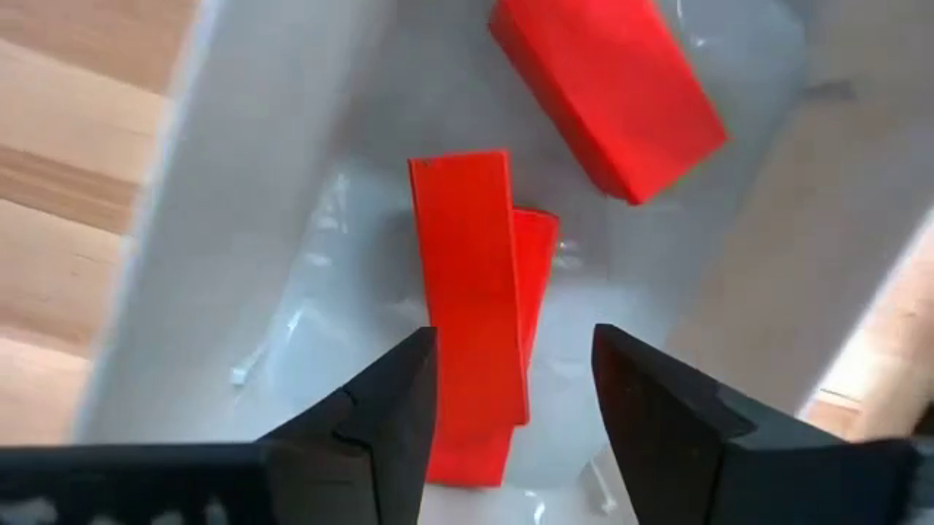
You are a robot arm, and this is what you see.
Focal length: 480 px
to point at the red bar block seen at (591, 50) how must the gripper move in left right and up down
(Unit: cm) Leave out the unit. Count right and up as positive.
Answer:
[1.7, 6.4]
how far do the fingers have to go forward to get to the red bar block seen at (591, 50)
(Unit: cm) Leave out the unit.
Answer:
2.7
